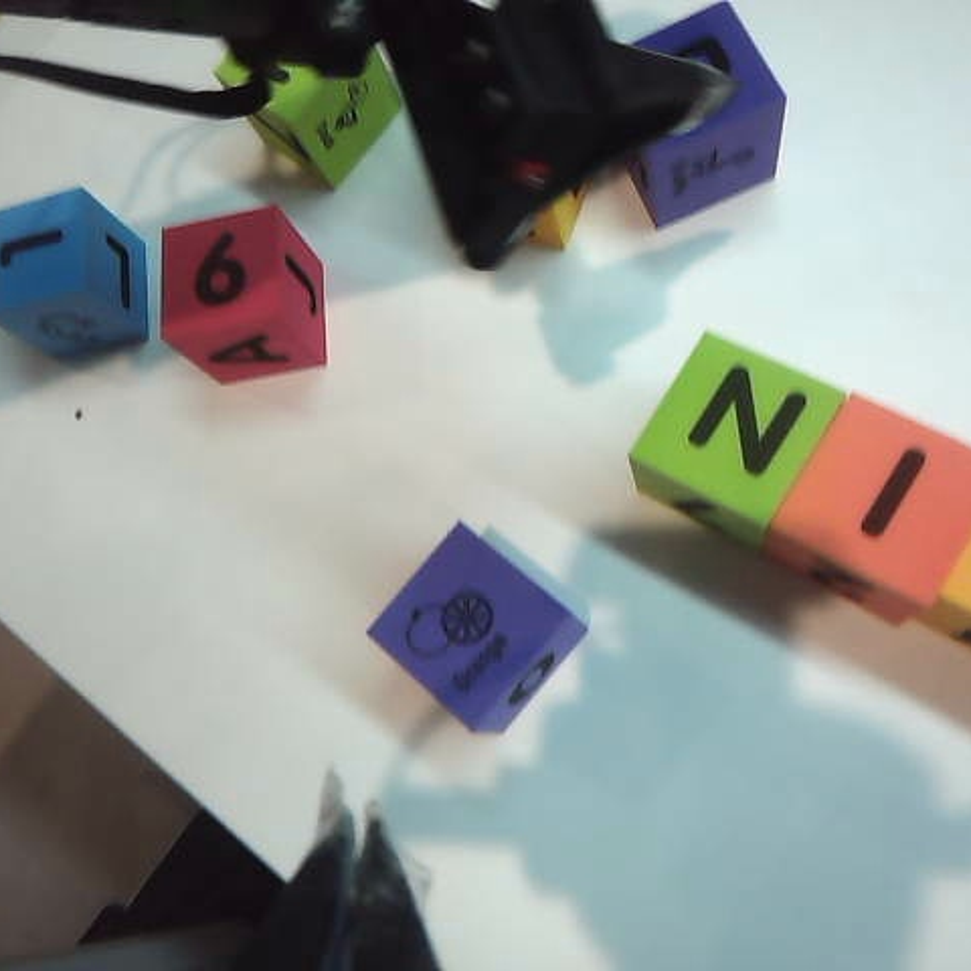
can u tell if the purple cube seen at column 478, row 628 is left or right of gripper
right
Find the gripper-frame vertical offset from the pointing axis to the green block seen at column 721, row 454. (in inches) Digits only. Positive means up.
-2.8
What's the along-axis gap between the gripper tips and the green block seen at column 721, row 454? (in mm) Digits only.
206
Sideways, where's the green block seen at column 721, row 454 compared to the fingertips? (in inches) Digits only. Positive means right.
3.8
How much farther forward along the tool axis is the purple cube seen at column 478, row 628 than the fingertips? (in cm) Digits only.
18.0
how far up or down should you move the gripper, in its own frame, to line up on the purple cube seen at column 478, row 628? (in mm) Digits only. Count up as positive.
-125
